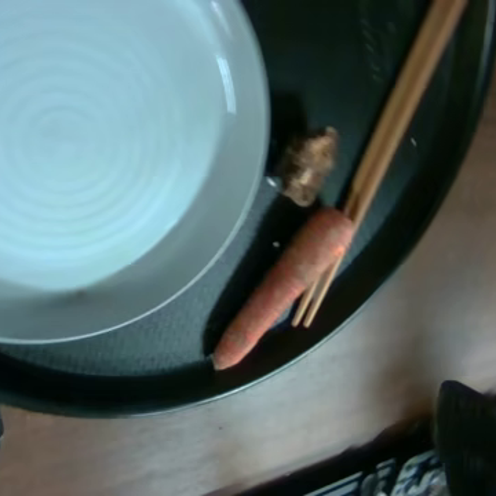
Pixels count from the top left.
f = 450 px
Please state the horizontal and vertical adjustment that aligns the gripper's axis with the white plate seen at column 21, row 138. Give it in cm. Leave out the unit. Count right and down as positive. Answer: (-8.4, -3.1)
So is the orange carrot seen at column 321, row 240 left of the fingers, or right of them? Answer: right
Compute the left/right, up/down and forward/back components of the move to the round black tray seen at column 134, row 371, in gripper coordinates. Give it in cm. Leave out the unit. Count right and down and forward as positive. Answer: (-5.2, 11.7, 14.4)
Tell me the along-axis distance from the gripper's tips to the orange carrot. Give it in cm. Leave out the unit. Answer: 16.8
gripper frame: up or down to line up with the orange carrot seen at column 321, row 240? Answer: down
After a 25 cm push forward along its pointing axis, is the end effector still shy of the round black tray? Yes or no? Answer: No.
